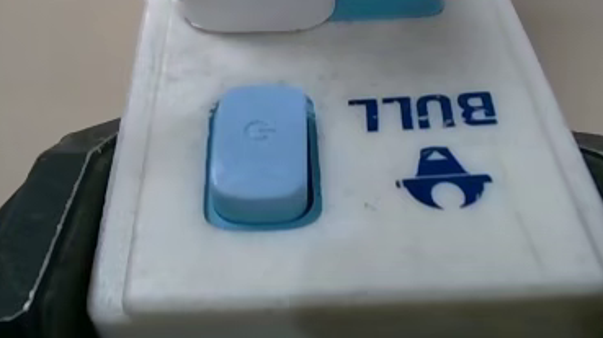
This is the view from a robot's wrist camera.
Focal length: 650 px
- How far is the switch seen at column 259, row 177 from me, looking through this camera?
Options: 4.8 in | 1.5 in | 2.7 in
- 2.7 in
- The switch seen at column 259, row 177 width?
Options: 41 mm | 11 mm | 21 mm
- 11 mm
